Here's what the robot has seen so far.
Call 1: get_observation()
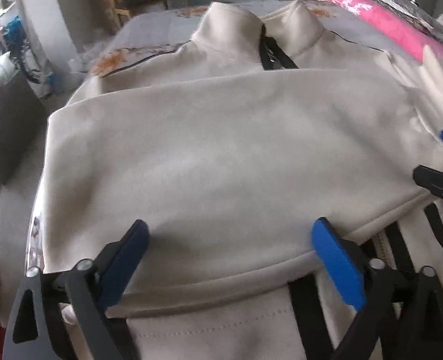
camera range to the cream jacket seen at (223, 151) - 14.1 cm
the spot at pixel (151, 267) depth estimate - 10.5 cm
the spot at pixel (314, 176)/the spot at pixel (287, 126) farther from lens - the spot at pixel (287, 126)
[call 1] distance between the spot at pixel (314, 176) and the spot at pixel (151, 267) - 11.1 cm
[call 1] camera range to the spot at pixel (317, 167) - 12.6 cm
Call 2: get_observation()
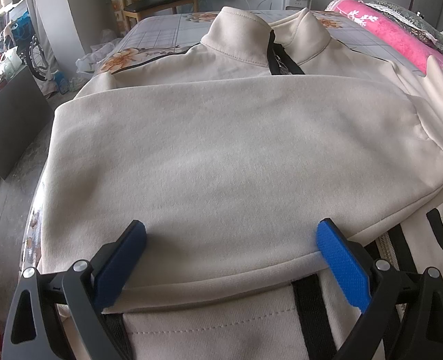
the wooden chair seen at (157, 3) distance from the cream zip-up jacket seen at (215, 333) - 131.2 cm
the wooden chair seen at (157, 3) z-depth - 81.4 cm
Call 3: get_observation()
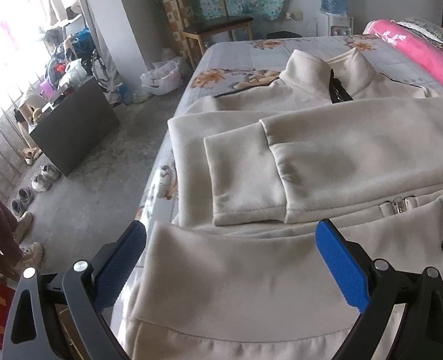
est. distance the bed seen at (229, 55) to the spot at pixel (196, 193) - 42.3 cm
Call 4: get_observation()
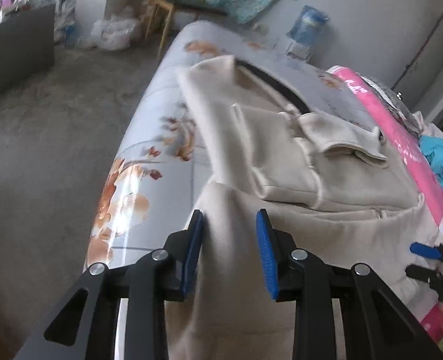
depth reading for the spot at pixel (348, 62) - 174.1 cm
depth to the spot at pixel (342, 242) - 16.1 cm
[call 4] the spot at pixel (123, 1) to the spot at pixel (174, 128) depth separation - 83.9 cm
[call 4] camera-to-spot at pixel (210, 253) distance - 10.7 cm
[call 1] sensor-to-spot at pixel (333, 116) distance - 14.4 cm
